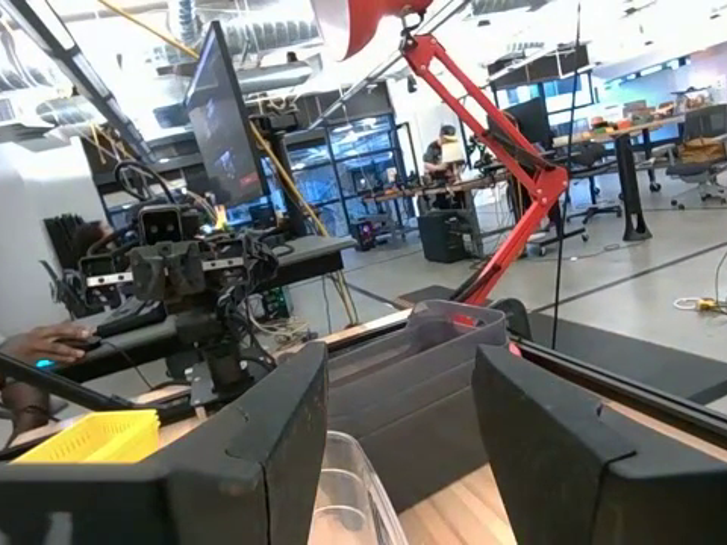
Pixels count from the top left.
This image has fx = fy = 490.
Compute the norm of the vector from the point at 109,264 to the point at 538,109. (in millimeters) 3882 millimeters
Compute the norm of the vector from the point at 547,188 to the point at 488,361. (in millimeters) 616 millimeters
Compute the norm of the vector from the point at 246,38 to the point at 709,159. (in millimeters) 4029 millimeters
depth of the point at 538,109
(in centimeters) 383.3 centimeters
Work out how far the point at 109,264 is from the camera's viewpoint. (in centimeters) 55.8 centimeters
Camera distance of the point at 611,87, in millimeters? 4872 millimeters
